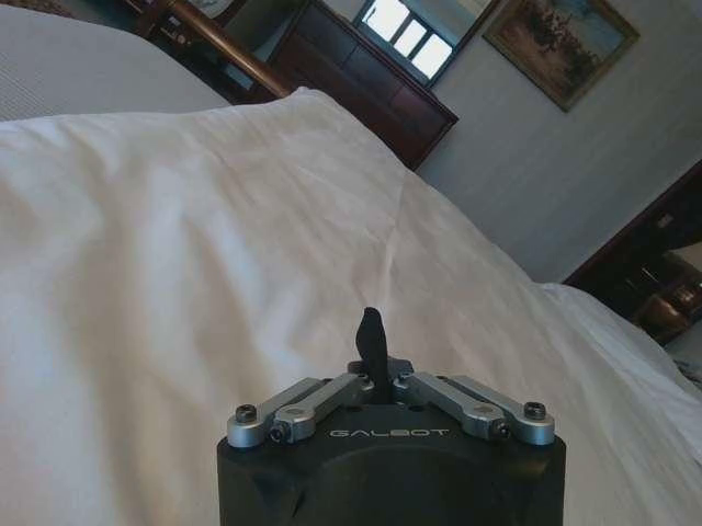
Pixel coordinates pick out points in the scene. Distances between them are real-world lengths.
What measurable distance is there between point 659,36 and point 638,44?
124mm

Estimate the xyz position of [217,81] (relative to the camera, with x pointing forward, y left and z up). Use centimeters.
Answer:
(287.8, 90.8, 125.7)

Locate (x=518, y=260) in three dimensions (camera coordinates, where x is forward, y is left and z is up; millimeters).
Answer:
(3443, -1314, 71)

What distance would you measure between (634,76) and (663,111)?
0.33 metres

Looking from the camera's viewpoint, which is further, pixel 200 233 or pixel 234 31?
pixel 234 31

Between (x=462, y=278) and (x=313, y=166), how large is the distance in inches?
11.23

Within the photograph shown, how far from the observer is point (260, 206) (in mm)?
381

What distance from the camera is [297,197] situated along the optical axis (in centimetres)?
47.4

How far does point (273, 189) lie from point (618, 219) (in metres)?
3.51

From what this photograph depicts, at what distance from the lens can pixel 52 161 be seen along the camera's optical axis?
0.827 feet

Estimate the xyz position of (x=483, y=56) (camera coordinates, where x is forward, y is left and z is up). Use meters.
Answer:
(2.934, -0.885, 1.455)

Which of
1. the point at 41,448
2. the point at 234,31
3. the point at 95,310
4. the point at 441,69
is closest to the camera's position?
the point at 41,448

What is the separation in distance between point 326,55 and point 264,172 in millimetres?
2427

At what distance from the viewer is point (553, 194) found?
322.9cm

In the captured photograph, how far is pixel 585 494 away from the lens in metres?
0.39

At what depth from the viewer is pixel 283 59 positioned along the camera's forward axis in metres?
2.62

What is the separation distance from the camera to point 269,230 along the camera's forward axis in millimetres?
351

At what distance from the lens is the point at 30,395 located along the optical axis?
147 mm

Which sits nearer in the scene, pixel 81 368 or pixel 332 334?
pixel 81 368

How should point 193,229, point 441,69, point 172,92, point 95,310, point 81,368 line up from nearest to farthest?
point 81,368, point 95,310, point 193,229, point 172,92, point 441,69

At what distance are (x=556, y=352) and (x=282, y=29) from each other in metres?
2.88

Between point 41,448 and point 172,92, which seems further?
point 172,92

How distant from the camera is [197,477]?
0.534 ft
